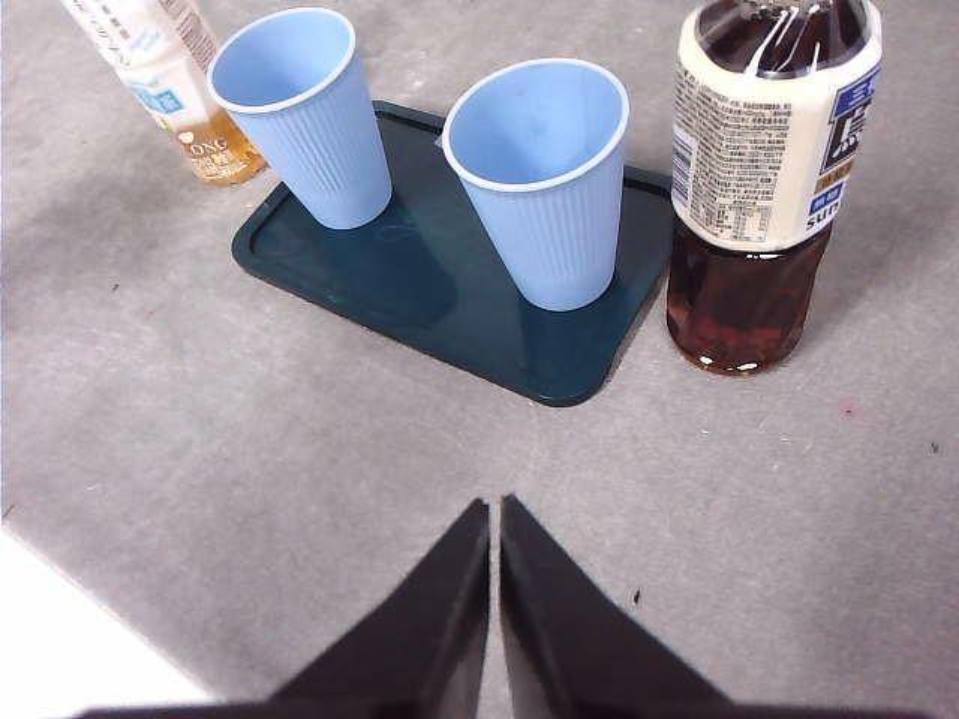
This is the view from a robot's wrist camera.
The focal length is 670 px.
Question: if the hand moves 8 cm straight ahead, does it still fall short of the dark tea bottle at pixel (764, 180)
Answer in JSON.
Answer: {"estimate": true}

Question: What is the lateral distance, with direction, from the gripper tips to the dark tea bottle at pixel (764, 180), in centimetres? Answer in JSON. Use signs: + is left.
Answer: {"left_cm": -9.1}

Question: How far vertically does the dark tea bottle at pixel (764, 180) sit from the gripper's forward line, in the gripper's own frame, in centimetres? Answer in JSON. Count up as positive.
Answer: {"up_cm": 4.5}

